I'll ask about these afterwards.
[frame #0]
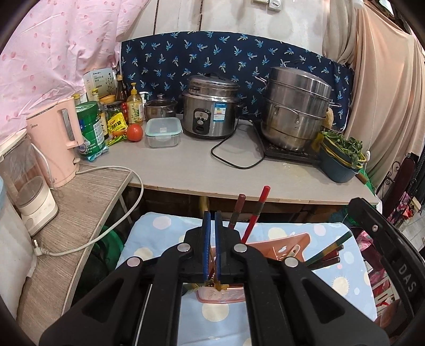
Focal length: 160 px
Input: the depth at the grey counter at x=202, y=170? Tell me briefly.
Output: The grey counter at x=202, y=170 sits about 52.8 cm away.
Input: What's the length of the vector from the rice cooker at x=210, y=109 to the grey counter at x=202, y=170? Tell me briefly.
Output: Straight line: 25.5 cm.
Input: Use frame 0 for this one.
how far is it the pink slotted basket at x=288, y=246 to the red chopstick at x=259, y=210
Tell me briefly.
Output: 12.3 cm
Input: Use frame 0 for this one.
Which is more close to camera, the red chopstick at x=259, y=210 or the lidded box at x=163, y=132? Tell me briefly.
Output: It looks like the red chopstick is nearer.
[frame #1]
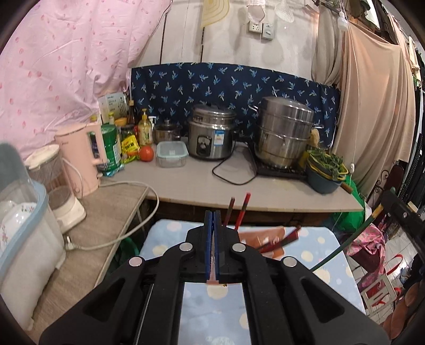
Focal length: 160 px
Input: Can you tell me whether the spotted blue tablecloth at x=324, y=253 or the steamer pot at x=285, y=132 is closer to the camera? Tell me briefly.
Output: I'd say the spotted blue tablecloth.
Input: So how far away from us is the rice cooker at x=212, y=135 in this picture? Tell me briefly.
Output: Roughly 76.1 cm.
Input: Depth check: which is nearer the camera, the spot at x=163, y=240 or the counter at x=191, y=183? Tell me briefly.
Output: Should be the spot at x=163, y=240.
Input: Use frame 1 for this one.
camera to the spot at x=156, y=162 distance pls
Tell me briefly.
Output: It's roughly 78.3 cm from the lens.
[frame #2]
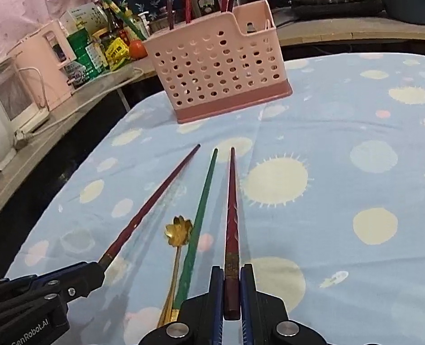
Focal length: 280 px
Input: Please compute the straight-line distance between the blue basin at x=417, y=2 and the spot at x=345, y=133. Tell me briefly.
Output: Close to 58.1 cm.
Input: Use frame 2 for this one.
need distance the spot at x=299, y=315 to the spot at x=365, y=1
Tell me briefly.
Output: The distance is about 86.7 cm.
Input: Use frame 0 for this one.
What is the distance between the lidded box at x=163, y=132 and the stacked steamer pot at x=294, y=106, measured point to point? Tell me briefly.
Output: Estimated: 49.9 cm.
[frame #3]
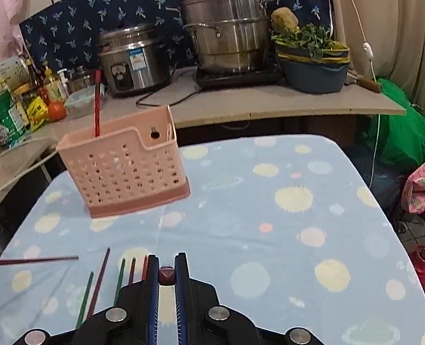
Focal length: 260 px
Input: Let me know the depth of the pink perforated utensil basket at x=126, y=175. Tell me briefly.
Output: It's roughly 39.4 cm from the lens.
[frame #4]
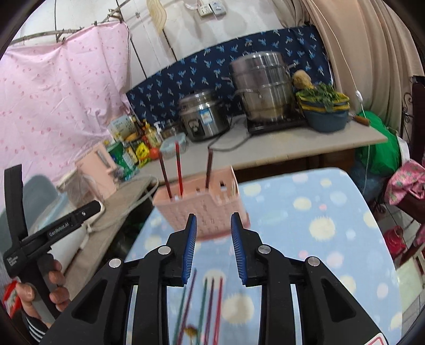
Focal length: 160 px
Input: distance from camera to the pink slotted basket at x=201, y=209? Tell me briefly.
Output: Roughly 33.8 cm from the viewpoint.
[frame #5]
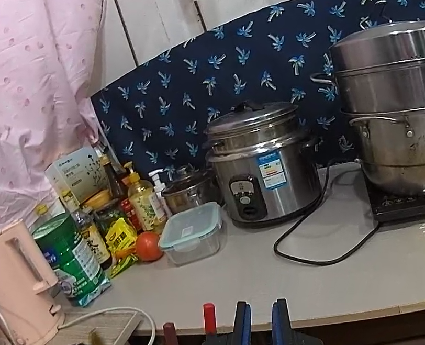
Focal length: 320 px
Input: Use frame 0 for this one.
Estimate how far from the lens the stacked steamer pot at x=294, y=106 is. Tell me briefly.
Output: Roughly 50.4 cm from the viewpoint.
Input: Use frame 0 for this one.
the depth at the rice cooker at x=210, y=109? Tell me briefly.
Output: I'd say 60.9 cm.
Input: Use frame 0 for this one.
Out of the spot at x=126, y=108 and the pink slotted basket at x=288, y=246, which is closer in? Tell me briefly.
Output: It's the pink slotted basket at x=288, y=246.
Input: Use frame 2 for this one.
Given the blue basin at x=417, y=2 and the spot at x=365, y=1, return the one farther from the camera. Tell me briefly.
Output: Probably the spot at x=365, y=1.
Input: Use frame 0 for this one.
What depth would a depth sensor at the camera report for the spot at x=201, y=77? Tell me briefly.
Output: Looks like 59.5 cm.
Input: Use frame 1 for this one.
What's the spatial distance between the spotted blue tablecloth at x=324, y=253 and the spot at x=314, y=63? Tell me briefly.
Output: It comes to 120.9 cm.
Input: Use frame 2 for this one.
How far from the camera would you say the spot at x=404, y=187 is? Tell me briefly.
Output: 19.5 cm, roughly.
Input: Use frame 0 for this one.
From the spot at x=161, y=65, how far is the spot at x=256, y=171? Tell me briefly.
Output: Around 77.7 cm.
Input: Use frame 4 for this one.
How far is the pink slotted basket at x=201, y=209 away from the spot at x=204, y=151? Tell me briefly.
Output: It's about 47.7 cm.
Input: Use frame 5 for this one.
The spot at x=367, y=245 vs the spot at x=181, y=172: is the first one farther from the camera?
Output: No
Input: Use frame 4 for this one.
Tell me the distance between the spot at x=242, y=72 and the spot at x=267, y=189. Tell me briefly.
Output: About 49.5 cm.
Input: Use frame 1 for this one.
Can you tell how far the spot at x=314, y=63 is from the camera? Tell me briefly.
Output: Roughly 82.2 cm.
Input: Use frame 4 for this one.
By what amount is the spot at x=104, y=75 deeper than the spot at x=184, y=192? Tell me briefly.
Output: Something like 37.7 cm.
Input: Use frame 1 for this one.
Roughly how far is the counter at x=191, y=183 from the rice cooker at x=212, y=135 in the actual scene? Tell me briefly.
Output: That's roughly 25.6 cm.
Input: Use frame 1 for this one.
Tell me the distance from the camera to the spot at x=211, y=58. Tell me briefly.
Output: I'd say 89.9 cm.
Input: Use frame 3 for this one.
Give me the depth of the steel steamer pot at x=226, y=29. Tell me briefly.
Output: Estimated at 69.8 cm.
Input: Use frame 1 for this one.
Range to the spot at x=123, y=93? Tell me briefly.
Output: Roughly 89.2 cm.
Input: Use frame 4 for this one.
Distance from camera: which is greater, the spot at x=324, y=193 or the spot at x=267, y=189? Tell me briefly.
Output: The spot at x=267, y=189 is the farther one.
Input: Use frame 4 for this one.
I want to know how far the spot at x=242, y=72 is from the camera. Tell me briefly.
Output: It's roughly 58.6 cm from the lens.
